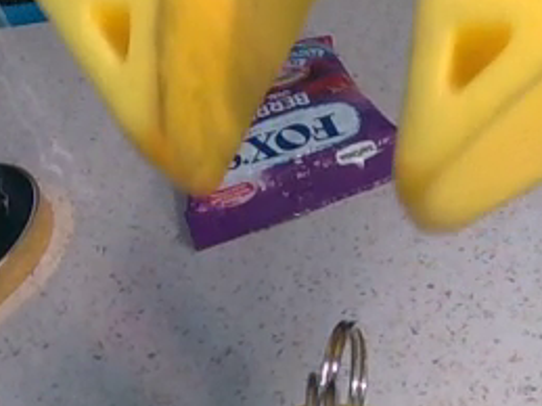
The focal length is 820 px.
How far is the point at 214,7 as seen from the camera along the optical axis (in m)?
0.090

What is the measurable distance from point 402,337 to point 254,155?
0.495ft

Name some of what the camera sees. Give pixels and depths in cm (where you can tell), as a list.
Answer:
- small split ring (327,392)
- purple candy box (287,151): 47.0 cm

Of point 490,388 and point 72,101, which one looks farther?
point 72,101

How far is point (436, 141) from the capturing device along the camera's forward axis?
6.9 centimetres

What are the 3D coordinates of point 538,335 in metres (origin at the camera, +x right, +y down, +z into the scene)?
(0.118, 0.058, 0.351)

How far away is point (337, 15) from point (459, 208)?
1.889 feet

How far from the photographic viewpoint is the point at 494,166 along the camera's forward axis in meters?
0.072

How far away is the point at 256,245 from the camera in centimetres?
45.5

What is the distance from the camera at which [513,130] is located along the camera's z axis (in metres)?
0.069

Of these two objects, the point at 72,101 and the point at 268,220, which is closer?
the point at 268,220

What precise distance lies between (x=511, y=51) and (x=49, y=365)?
15.76 inches

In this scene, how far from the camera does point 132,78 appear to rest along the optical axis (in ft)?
0.268

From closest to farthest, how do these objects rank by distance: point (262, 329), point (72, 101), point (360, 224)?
point (262, 329), point (360, 224), point (72, 101)

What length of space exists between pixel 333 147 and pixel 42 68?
1.139 feet

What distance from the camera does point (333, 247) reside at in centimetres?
43.5

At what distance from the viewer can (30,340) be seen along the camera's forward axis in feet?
1.475

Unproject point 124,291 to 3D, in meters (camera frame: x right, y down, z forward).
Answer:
(-0.081, 0.050, 0.458)
